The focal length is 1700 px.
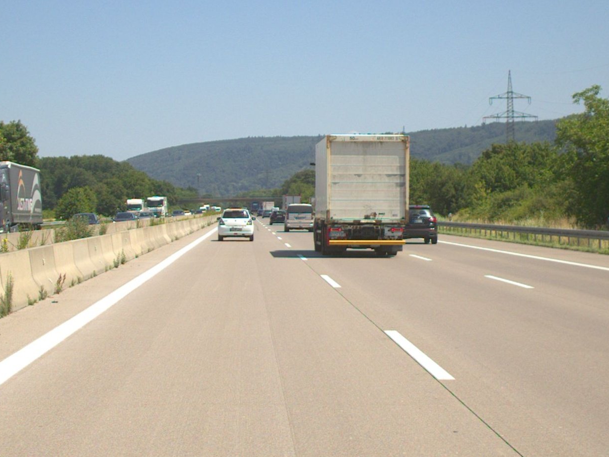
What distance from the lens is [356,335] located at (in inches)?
805

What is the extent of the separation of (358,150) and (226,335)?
31.7 m

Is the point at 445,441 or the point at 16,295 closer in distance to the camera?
the point at 445,441

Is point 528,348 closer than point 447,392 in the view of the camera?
No

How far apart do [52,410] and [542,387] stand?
175 inches

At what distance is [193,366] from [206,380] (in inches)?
48.1

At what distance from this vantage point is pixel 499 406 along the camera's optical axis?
13207mm

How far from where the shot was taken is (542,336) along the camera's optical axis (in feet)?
67.6

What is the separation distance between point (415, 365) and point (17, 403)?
488 centimetres

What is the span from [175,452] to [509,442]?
224cm

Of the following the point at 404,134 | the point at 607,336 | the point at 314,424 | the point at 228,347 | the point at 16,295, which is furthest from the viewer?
the point at 404,134

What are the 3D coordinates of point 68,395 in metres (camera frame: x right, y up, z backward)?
(-1.92, -1.35, -13.77)

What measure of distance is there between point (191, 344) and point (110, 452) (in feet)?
27.2

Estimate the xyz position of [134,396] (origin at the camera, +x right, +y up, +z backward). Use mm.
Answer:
(-1391, -1359, -13854)

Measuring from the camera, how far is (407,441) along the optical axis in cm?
1116

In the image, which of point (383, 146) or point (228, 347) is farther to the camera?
point (383, 146)

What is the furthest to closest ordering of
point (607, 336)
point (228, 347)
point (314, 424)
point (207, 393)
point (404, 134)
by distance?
point (404, 134), point (607, 336), point (228, 347), point (207, 393), point (314, 424)

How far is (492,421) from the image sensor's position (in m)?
12.4

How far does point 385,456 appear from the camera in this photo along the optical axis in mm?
10526

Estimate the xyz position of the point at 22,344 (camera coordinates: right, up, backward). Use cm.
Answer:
(-314, -128, -1887)

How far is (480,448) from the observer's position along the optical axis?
10.9m

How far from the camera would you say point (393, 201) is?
51729 mm

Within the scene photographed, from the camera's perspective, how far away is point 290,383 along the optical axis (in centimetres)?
1487
